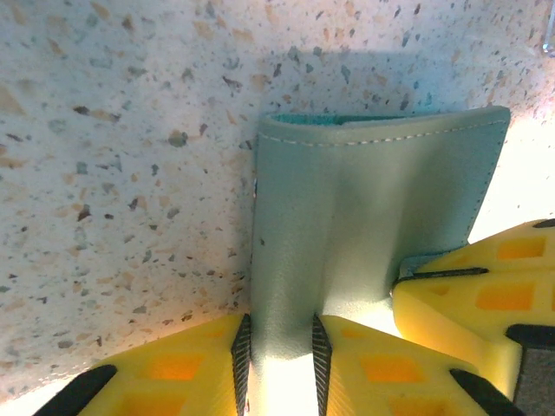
What is the direct line distance between the spot at x=32, y=135 and the card holder at x=373, y=217? (in m) Roughly is fine. Return JSON.
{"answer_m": 0.07}

What is the direct line distance between the spot at x=277, y=125 and the spot at x=524, y=23? (in m) Roughly is fine. Return JSON.
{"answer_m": 0.10}

What is the direct line distance between the spot at x=291, y=128 and the spot at x=442, y=332? (in m) Roughly is fine. Return JSON.
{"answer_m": 0.05}

What is the direct line distance between the spot at x=156, y=68 and the spot at x=241, y=334? (in m) Roughly is fine. Return JSON.
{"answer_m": 0.06}

what is distance of the card holder at x=373, y=217 to the camera
(in m) Roughly is fine. Return JSON.
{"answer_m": 0.08}

the camera and the spot at x=291, y=128 less than 0.09 metres apart? Return JSON.
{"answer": true}

The spot at x=277, y=125 is less than 0.084 metres from camera, true? Return JSON.
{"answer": true}

The spot at x=241, y=334: more than 0.1 metres from the lens or not? Return JSON.
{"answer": false}

